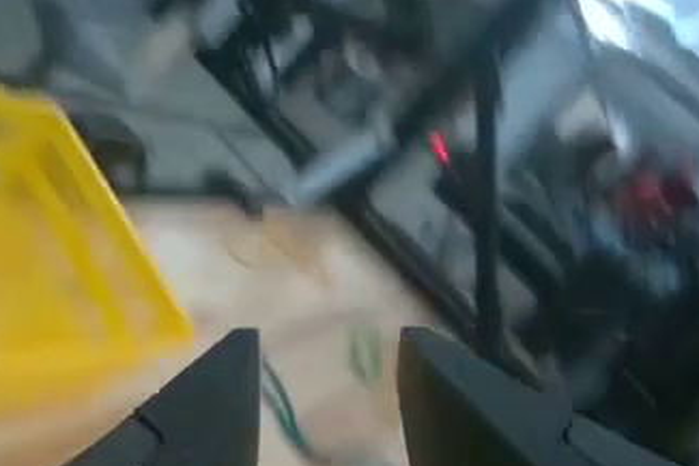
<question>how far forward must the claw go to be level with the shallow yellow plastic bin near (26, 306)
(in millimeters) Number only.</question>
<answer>200</answer>
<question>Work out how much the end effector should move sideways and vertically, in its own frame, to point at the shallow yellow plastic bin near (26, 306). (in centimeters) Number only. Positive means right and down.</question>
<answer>[-12, 9]</answer>
